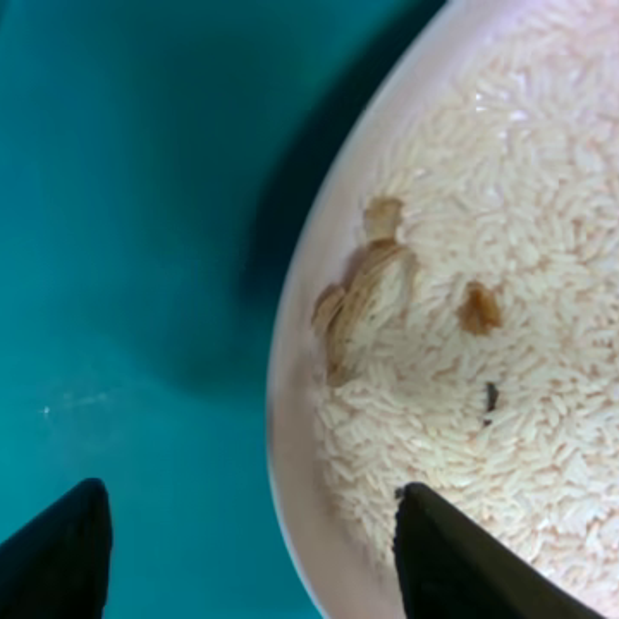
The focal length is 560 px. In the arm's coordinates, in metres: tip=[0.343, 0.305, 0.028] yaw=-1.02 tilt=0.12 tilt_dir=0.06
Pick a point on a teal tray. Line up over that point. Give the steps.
Teal tray: at (62, 153)
Spot straight below the gripper: (243, 411)
Gap right in the image: about -0.035 m
Gap up in the image: about 0.056 m
Image right, in the arm's axes = (cos(yaw), sin(yaw)) = (cos(-1.02), sin(-1.02)) = (0.523, -0.852)
Image up, in the arm's axes = (-sin(yaw), cos(yaw)) = (0.852, 0.523)
Move = gap right * image right + gap up * image up = -0.035 * (0.523, -0.852) + 0.056 * (0.852, 0.523) = (0.029, 0.059) m
Goal = tip + move = (0.343, 0.305) + (0.029, 0.059) = (0.372, 0.364) m
Distance to move = sqrt(0.029^2 + 0.059^2) = 0.066 m
Lined up before moving (within 0.02 m)? 0.066 >= 0.02, so no
